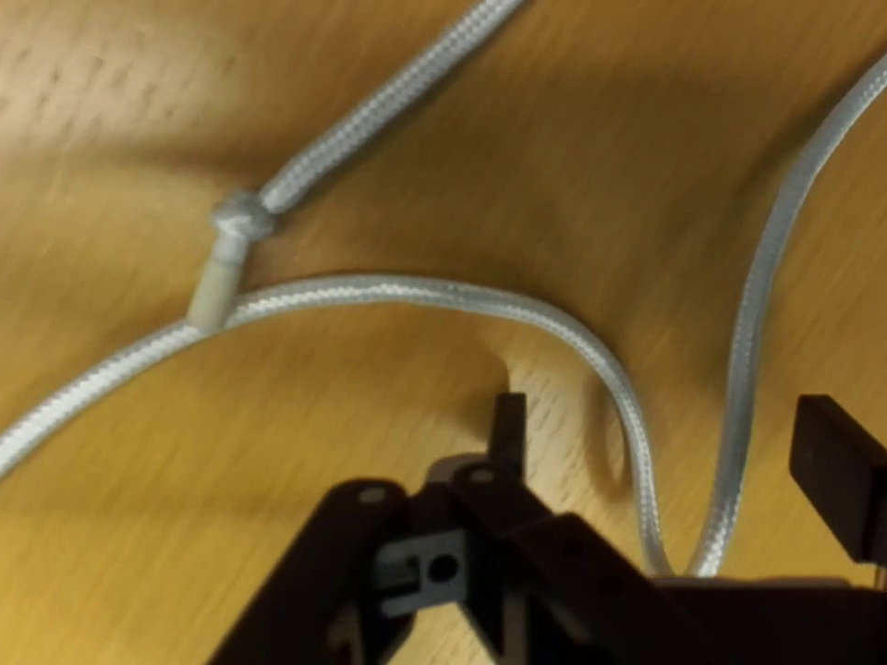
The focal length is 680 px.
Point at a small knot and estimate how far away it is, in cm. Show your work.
Position in the image: (243, 220)
Opposite edges: (224, 235), (263, 205)
Size in the image = sqrt((263 - 224)**2 + (235 - 205)**2) = 49 px
Physical size ~ 1.0 cm
Depth = focal length * physical size / size in the image = 680 * 1.0 / 49 = 13.9 cm
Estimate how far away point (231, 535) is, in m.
0.17
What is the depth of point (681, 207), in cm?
17.2
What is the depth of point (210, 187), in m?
0.15
